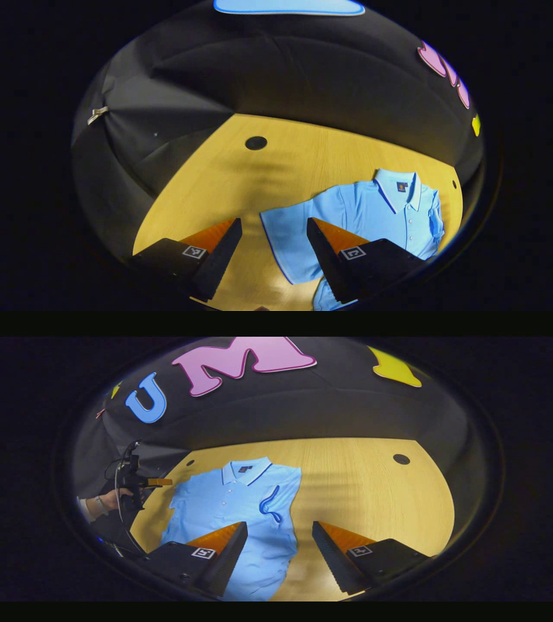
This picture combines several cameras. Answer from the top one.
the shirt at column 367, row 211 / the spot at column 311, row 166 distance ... 15 cm
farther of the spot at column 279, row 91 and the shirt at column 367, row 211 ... The spot at column 279, row 91
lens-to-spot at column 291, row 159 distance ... 28 cm
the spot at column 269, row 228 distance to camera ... 18 cm
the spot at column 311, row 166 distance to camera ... 27 cm
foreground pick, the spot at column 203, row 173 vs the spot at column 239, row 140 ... The spot at column 203, row 173
